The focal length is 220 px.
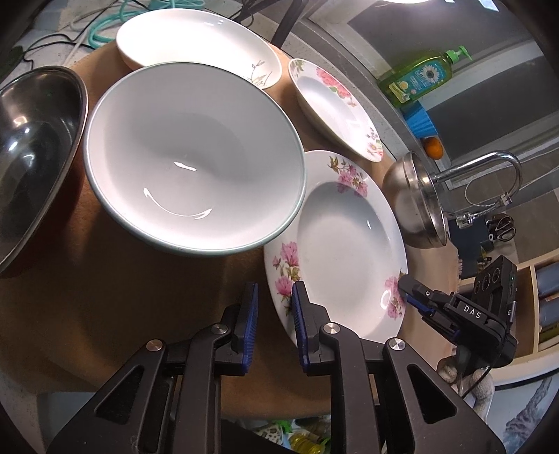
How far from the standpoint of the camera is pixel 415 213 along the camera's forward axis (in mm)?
215

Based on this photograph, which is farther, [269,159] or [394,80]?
[394,80]

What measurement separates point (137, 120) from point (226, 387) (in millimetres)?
166

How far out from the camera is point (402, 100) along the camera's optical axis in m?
0.39

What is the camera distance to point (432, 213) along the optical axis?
28.9 centimetres

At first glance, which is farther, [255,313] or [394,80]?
[394,80]

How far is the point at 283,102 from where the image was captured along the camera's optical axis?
0.21m

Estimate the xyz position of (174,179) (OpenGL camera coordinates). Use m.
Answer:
(-0.062, 0.032, -0.118)

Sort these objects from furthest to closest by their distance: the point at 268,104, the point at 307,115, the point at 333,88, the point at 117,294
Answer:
1. the point at 333,88
2. the point at 307,115
3. the point at 268,104
4. the point at 117,294

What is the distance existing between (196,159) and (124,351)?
0.416 feet

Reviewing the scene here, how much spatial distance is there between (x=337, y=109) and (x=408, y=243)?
0.22m

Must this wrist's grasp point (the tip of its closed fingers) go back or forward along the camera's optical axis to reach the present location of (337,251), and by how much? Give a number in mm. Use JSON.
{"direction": "forward", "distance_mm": 62}

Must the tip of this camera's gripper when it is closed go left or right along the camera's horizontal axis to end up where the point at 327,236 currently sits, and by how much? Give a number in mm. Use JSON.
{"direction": "right", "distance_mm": 46}

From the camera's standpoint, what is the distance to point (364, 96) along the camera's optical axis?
0.40 metres

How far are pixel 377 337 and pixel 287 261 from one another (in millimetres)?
128

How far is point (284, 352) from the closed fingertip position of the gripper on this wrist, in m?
0.06

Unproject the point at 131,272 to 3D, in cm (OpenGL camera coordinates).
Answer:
(-8.1, -2.3, -10.0)

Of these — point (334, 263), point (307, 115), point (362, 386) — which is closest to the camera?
point (362, 386)

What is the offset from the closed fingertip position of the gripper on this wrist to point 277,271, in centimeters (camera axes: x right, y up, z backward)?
(0.1, 1.1, 0.5)

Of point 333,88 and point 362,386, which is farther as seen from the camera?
point 333,88

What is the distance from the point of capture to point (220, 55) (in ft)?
0.58

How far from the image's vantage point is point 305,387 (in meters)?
0.14

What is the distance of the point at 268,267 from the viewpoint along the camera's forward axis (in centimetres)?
12.1

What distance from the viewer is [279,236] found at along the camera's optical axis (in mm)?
133

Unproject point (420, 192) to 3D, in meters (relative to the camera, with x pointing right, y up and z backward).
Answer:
(0.165, 0.045, -0.203)

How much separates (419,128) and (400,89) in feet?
0.42

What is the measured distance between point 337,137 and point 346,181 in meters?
0.05
